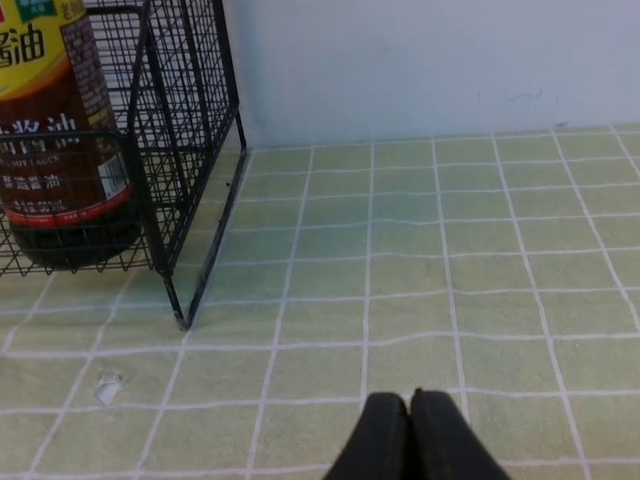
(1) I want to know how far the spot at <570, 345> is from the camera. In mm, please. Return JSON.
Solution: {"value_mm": 358}
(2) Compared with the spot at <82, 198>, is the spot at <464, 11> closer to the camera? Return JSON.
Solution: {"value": false}
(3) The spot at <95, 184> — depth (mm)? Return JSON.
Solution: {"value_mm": 379}
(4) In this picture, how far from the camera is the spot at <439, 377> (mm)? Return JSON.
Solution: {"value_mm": 349}
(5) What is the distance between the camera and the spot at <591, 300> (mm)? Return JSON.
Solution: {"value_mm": 386}
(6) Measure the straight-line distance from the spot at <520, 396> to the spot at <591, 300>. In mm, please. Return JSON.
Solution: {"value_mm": 88}
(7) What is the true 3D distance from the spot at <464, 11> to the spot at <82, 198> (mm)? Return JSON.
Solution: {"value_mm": 315}
